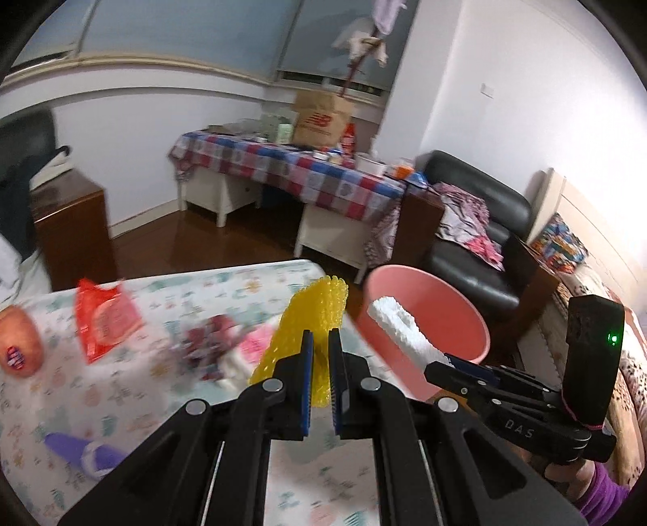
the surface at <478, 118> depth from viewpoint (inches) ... 45
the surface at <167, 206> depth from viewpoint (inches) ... 52
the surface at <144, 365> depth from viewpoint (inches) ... 8
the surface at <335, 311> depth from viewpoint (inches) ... 6
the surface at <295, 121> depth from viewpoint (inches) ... 49
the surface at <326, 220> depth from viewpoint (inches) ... 46
